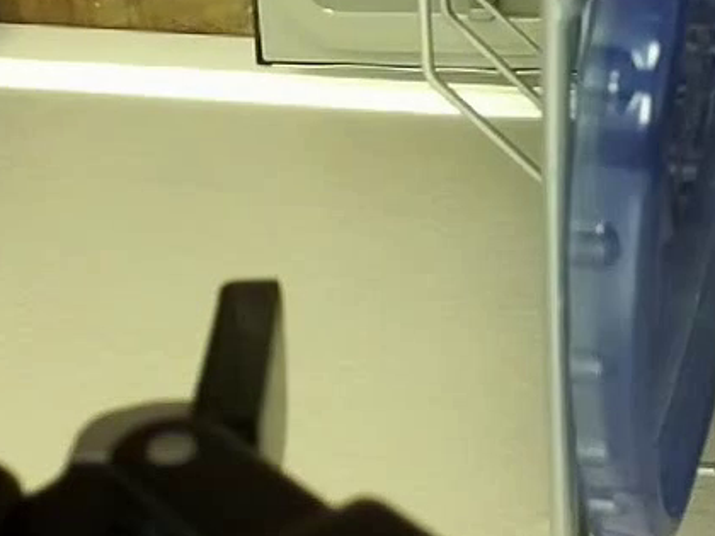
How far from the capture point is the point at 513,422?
0.606m

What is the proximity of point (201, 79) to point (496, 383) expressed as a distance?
0.402 metres

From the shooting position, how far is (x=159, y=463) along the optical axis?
0.116 m

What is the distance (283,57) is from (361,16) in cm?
6.3

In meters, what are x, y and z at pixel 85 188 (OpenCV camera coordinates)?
(-0.175, -0.052, 0.811)

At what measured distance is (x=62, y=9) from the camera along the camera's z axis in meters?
1.006

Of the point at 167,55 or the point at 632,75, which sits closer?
the point at 632,75

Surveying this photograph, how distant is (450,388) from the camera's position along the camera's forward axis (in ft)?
2.061

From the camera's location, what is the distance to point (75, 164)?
32.95 inches

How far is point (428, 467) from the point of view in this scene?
22.99 inches

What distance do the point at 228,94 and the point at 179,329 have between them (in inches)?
11.30

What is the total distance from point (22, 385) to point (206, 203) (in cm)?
19.1

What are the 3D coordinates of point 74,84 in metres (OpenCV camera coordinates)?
(-0.214, -0.140, 0.944)

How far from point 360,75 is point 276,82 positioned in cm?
6.9

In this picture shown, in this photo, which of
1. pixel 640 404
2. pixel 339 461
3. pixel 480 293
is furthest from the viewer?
pixel 480 293

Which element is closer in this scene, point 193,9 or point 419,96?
point 419,96

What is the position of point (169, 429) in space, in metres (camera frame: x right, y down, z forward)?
(-0.018, 0.015, 0.121)

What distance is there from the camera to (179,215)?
779mm

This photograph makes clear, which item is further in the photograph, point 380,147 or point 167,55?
point 167,55

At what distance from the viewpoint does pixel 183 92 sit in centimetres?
92.5

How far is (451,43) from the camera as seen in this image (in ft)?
2.444

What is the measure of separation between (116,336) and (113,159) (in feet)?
0.651

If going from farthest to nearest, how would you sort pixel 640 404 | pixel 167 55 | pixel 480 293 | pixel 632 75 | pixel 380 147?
1. pixel 167 55
2. pixel 380 147
3. pixel 480 293
4. pixel 640 404
5. pixel 632 75
